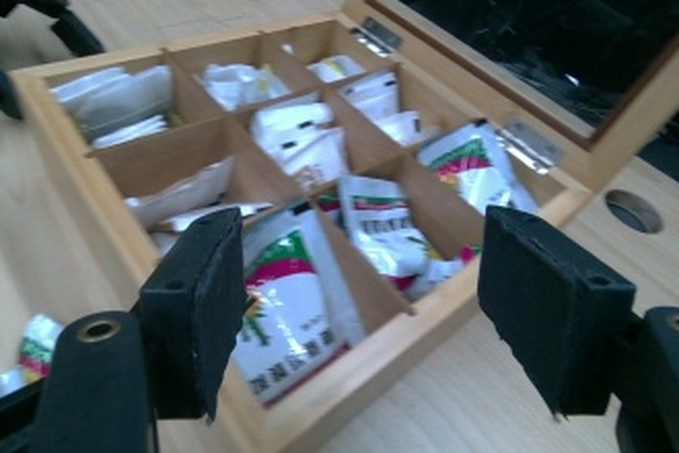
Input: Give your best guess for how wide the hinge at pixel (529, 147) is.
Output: 21 millimetres or so.
